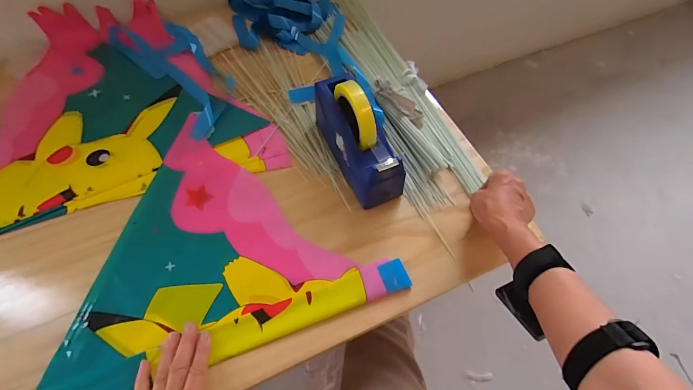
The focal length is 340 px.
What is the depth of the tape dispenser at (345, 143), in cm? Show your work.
Opposite edges: (325, 79), (389, 201)
True size ≈ 21.2 cm
Size in the image = √((389 − 325)² + (201 − 79)²) = 138 px
Depth = focal length × true size / size in the image = 340 × 21.2 / 138 = 52.2 cm
